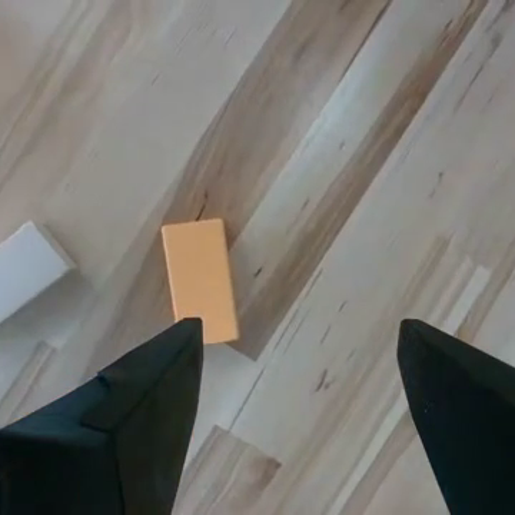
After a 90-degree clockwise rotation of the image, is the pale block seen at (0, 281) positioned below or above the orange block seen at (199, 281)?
above
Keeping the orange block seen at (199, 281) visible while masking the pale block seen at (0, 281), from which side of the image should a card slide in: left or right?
left
